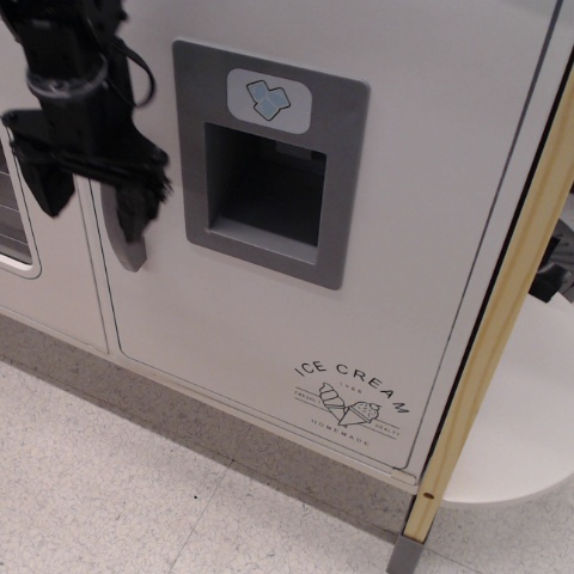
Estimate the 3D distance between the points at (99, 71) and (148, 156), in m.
0.05
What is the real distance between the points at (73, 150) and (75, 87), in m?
0.04
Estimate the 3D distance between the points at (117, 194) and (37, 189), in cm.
6.0
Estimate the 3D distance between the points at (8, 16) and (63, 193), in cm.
13.6
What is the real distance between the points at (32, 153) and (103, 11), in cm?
10.6
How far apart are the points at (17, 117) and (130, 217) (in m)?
0.08
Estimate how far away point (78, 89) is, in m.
0.35
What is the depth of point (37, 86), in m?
0.35
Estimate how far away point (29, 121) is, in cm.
40.2
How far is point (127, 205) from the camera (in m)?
0.40
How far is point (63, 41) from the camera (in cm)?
32.7
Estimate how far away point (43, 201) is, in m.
0.44
